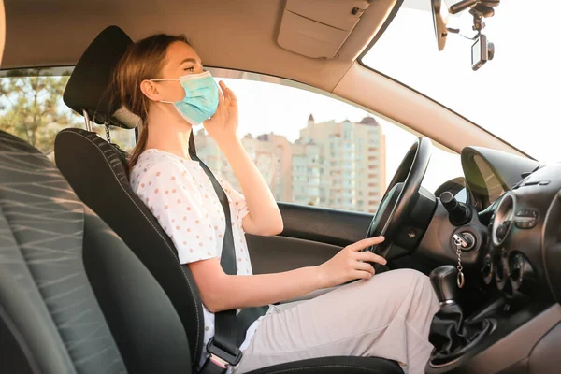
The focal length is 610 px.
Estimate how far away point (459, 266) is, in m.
1.392
